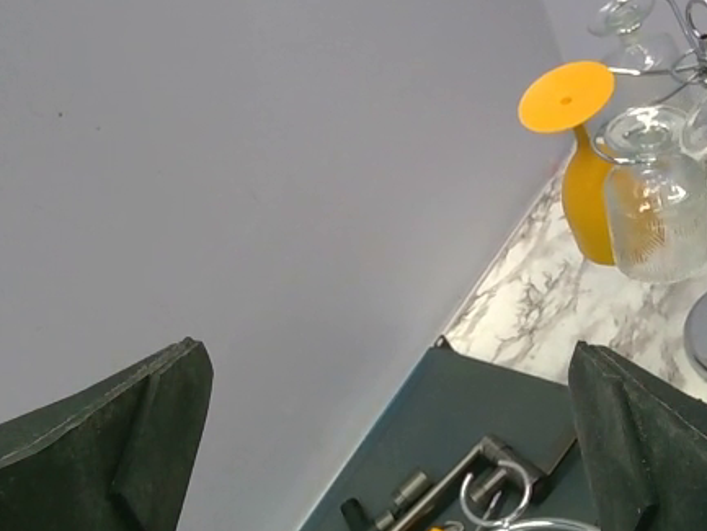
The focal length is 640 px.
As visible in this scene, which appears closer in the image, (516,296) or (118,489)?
(118,489)

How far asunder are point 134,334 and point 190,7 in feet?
1.001

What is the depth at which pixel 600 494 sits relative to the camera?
0.414ft

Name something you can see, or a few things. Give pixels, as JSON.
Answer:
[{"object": "ribbed glass", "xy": [655, 203]}, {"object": "orange glass", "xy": [595, 180]}]

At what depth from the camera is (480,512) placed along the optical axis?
58.5 cm

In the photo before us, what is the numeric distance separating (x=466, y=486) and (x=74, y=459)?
569 mm

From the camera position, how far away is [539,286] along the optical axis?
0.831m

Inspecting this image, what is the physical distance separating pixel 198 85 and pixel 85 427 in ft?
1.856

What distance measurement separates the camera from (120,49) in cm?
57.3

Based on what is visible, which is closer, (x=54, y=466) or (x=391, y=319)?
(x=54, y=466)

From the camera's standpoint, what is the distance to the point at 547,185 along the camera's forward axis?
3.212 ft

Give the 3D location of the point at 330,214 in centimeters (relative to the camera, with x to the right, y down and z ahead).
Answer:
(-2.5, -5.7, 73.5)

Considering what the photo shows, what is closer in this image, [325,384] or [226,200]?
[226,200]

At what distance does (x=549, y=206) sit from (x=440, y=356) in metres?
0.321

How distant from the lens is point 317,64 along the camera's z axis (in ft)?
2.296

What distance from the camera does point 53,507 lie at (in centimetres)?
9.1

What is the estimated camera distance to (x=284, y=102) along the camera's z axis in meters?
0.681

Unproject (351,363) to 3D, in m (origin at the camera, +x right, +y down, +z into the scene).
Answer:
(-0.001, 0.119, 0.781)
